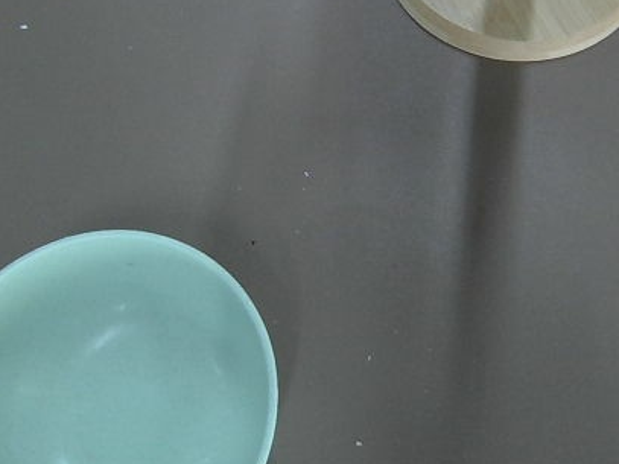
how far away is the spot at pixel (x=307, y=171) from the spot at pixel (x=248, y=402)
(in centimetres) 12.1cm
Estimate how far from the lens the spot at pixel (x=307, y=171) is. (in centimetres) 35.6cm
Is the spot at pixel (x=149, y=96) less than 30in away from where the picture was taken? Yep
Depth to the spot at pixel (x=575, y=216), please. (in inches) 13.2in
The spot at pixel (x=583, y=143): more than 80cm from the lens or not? Nope
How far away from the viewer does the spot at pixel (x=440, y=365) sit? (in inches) 12.6in
